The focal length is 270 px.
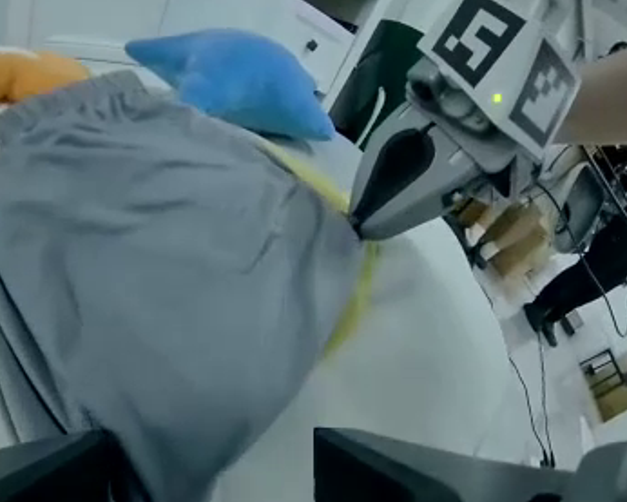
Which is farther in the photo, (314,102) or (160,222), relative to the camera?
(314,102)

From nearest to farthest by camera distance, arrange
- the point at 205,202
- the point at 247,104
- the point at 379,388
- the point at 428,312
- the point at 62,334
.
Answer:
1. the point at 62,334
2. the point at 205,202
3. the point at 379,388
4. the point at 428,312
5. the point at 247,104

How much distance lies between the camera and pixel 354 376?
0.577 feet

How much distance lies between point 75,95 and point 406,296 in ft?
1.008

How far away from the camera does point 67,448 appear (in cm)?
3.7

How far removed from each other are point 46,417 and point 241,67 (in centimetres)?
44.9

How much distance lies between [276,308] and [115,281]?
7.4 cm

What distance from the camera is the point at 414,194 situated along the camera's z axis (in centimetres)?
20.4

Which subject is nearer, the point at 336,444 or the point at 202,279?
the point at 336,444

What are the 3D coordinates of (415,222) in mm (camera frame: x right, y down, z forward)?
(76, -22, 211)

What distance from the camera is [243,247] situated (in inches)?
5.10

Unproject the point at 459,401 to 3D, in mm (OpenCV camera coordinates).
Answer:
(136, 123, 221)

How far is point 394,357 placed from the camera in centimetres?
20.6

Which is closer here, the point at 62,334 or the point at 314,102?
the point at 62,334

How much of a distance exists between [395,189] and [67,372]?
0.778 feet

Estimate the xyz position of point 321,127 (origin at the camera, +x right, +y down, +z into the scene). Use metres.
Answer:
(0.019, -0.194, 0.437)

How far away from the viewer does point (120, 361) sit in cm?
7.5

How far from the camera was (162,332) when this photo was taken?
8.9 centimetres

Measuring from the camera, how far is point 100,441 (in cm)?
4.8

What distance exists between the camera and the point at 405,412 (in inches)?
7.10

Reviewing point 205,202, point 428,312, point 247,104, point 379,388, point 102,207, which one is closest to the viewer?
point 102,207

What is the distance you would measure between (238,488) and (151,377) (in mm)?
77

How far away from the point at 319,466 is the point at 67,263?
0.409 feet
